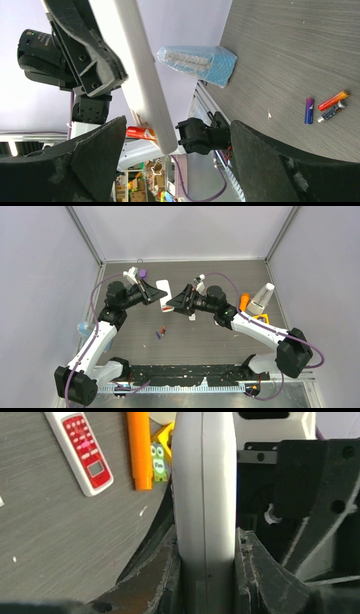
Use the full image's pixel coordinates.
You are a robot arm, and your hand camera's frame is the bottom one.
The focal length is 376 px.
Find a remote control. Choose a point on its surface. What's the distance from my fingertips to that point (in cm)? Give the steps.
Where the fingertips would meet: pixel (213, 533), depth ≈ 14.9 cm
Remote control: pixel (205, 478), depth ≈ 9.8 cm
Ahead = object depth − fingertip depth = 9.8 − 14.9 = -5.1 cm
Right of the fingertips ≈ -0.1 cm
Down from the fingertips ≈ -2.1 cm
Distance = √(ahead² + right² + down²) = √((-5.1)² + (-0.1)² + (-2.1)²) = 5.5 cm
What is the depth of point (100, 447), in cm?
54.5
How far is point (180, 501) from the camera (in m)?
0.10
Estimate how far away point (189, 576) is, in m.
0.11
